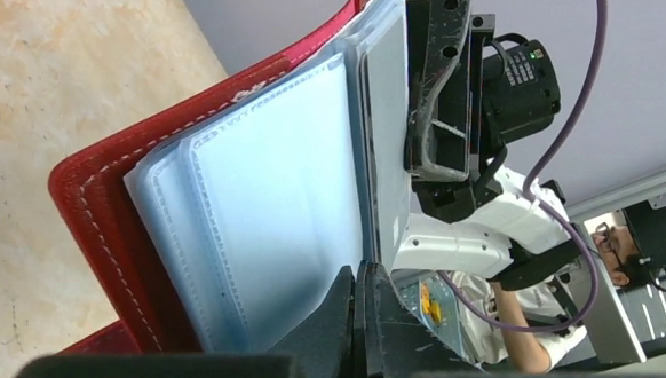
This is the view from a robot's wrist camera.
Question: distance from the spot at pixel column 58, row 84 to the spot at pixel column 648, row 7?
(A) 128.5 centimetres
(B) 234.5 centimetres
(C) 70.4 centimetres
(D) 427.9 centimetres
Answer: C

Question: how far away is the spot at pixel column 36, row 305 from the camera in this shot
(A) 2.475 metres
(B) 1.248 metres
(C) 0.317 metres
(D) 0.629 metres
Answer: C

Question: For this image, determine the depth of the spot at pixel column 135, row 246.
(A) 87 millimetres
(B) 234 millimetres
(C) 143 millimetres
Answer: A

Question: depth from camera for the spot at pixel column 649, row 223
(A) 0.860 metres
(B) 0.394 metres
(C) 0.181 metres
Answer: A

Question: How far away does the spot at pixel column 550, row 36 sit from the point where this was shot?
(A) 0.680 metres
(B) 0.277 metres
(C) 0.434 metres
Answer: A

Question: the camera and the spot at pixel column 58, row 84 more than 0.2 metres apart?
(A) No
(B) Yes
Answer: B

